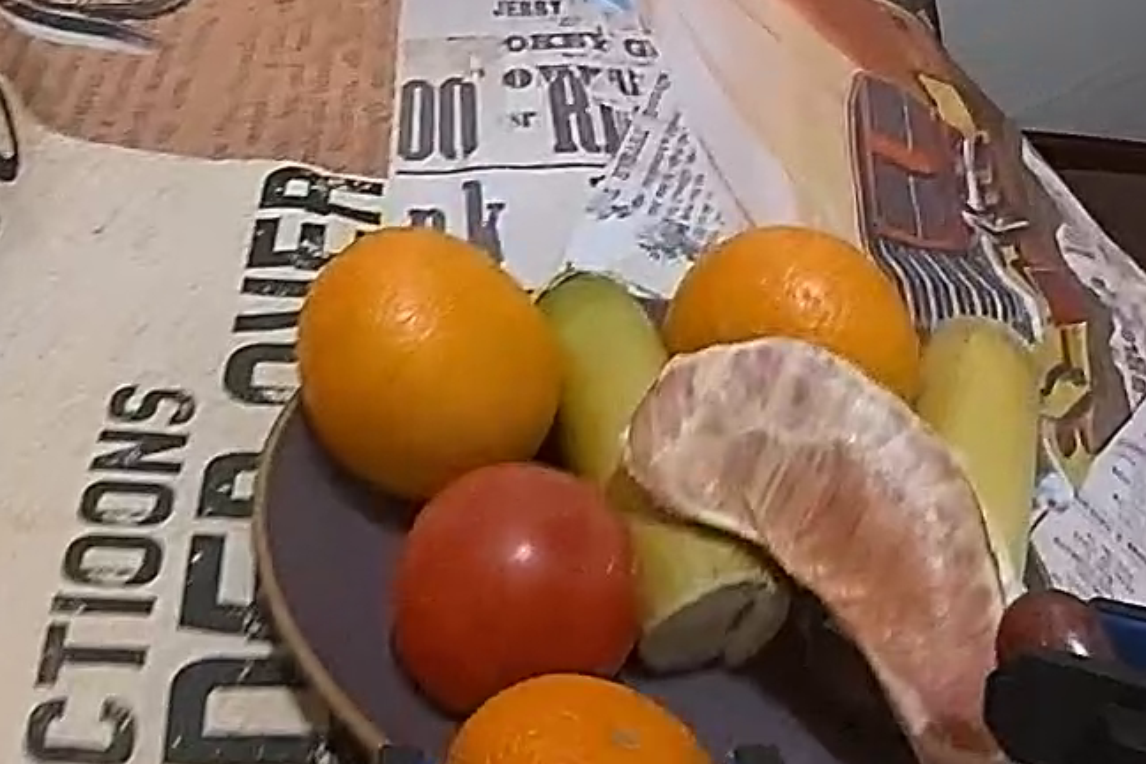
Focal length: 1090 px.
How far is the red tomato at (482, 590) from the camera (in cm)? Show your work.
Physical span ≈ 4.6 cm
Edge pixels: (390, 616), (632, 548)
Span in pixels = √((632 − 390)² + (616 − 548)²) = 251 px
Distance from the camera = focal length × physical span / span in pixels = 1090 × 4.6 / 251 = 20.0 cm
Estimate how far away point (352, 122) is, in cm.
38.4
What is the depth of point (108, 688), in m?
0.202
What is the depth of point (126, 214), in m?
0.317
